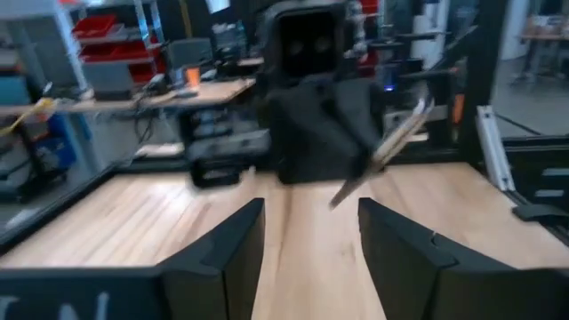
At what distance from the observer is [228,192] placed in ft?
1.691

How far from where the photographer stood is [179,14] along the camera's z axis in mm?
3595

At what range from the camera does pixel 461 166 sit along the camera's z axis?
53.9 centimetres

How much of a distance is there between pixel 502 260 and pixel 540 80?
4.901 meters

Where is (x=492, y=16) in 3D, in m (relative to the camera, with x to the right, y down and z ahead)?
(0.322, -0.230, 0.448)

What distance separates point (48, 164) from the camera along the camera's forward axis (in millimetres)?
2644

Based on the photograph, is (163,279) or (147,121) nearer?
(163,279)

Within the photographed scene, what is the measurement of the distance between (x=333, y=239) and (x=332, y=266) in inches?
1.89

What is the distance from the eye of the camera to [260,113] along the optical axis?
6.83 inches

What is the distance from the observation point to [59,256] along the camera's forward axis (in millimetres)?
385

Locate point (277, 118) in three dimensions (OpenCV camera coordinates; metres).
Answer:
(-0.005, -0.025, 0.166)

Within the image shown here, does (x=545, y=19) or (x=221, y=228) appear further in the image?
(x=545, y=19)

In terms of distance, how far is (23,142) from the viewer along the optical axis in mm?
2423

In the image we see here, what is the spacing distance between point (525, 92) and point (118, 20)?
5.404 meters

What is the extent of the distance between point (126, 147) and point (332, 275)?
337.7cm

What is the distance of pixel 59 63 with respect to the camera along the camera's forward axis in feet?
11.336

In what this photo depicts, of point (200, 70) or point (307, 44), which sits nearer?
point (307, 44)
